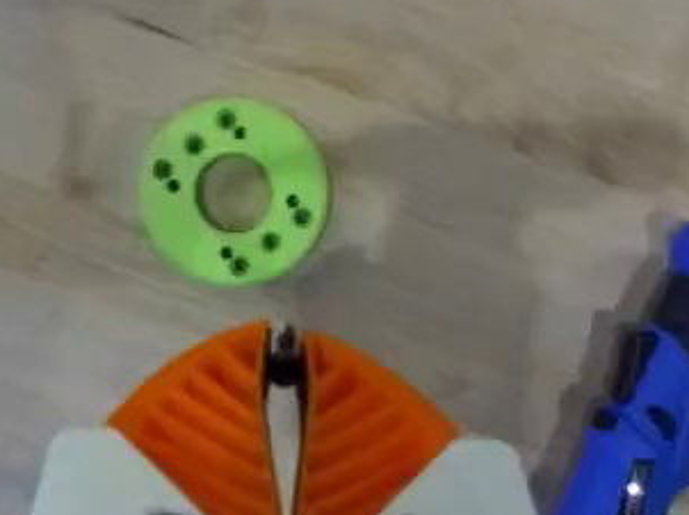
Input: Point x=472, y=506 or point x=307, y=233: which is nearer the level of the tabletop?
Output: point x=307, y=233
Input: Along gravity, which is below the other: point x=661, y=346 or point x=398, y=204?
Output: point x=398, y=204
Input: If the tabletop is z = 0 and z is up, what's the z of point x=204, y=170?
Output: 15 mm
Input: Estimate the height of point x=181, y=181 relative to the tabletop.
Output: 22 mm
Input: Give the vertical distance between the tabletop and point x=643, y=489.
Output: 41 mm
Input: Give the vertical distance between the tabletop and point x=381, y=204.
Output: 0 mm
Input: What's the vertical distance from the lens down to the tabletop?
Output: 417 mm
